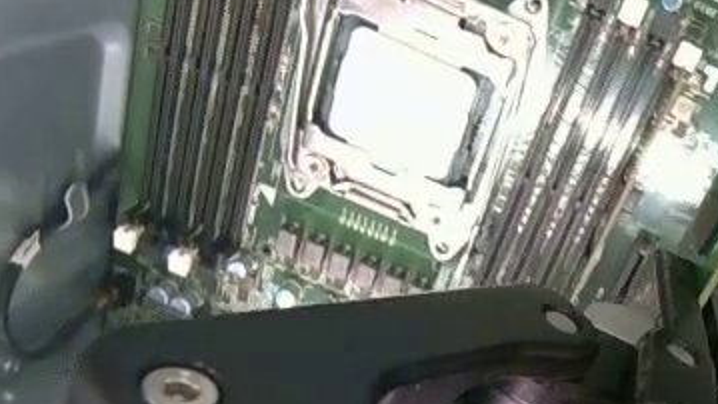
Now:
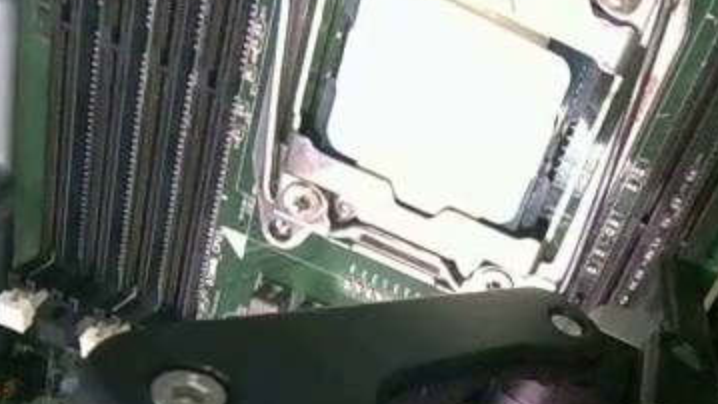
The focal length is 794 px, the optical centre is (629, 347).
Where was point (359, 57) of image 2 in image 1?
[348, 76]
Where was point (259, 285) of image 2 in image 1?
[283, 222]
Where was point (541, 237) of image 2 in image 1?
[464, 187]
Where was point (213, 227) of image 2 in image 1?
[253, 184]
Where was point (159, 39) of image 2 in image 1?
[224, 65]
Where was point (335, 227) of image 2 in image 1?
[333, 182]
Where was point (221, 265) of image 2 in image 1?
[258, 209]
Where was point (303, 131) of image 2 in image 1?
[313, 121]
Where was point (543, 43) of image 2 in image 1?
[458, 68]
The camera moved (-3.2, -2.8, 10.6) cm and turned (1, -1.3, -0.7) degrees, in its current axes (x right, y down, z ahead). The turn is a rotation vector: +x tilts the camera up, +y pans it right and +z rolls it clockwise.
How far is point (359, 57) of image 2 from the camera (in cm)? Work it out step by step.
Match in image 1: (348, 76)
Lens distortion: small
Corrected for the turn = (348, 76) rotated by (-1, 1.3, 0.7) degrees = (373, 90)
Disparity in y = 90 − 57 = 33 px
Pixels from centre = 90 − 347 = -257 px
Depth = (focal length × move down − pixels from centre × move ahead) ÷ disparity = (794 × (-2.8) − (-257) × 10.6) ÷ 33 = (-2223.2 − (-2724.2)) ÷ 33 = 501 ÷ 33 = 15.2 cm
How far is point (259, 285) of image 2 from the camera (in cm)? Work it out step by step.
Match in image 1: (283, 222)
Lens distortion: small
Corrected for the turn = (283, 222) rotated by (-1, 1.3, 0.7) degrees = (307, 233)
Disparity in y = 233 − 285 = -52 px
Pixels from centre = 233 − 347 = -114 px
Depth = (focal length × move down − pixels from centre × move ahead) ÷ disparity = (794 × (-2.8) − (-114) × 10.6) ÷ (-52) = (-2223.2 − (-1208.4)) ÷ (-52) = -1014.8 ÷ (-52) = 19.5 cm
